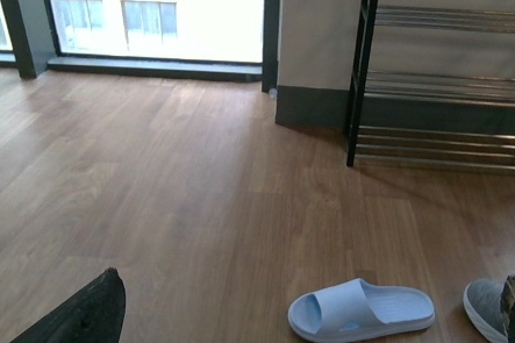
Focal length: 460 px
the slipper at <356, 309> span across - 0.090 meters.
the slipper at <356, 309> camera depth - 0.694 meters.
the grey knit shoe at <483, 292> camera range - 0.757 meters.
